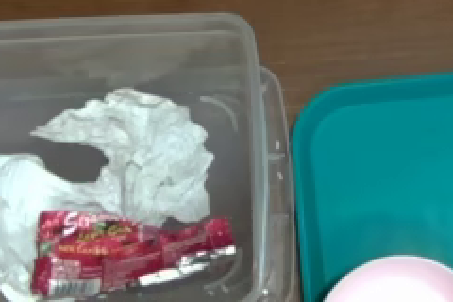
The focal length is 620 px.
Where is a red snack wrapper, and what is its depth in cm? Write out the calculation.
Pixel: (104, 253)
Opposite edges: (38, 254), (233, 254)
Span in the image = 233 − 38 = 195 px
True span ≈ 13.1 cm
Distance = focal length × true span ÷ span in the image = 620 × 13.1 ÷ 195 = 41.7 cm
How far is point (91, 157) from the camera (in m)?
0.460
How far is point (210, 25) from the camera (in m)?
0.388
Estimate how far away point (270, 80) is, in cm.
47.8
